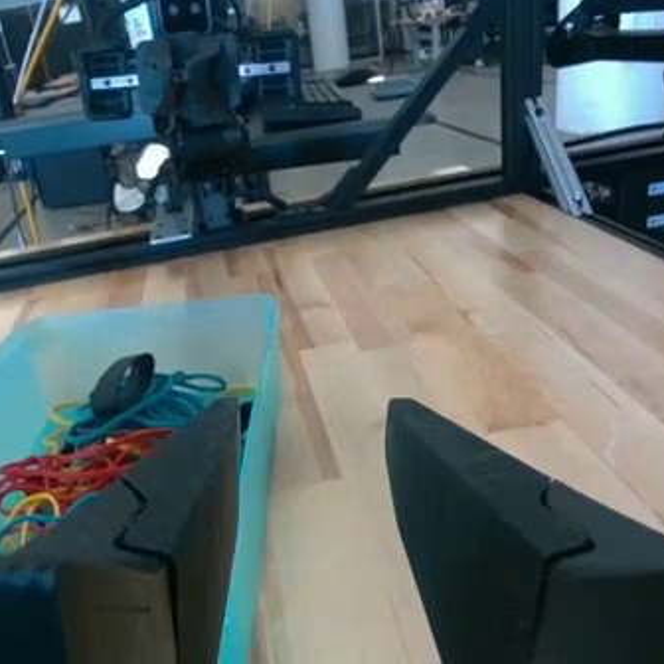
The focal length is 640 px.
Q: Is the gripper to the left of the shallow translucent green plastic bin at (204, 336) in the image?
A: No.
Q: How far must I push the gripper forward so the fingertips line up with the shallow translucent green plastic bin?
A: Approx. 283 millimetres.
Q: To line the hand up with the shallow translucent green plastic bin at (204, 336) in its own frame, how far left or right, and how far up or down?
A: Left by 44 millimetres / down by 98 millimetres.
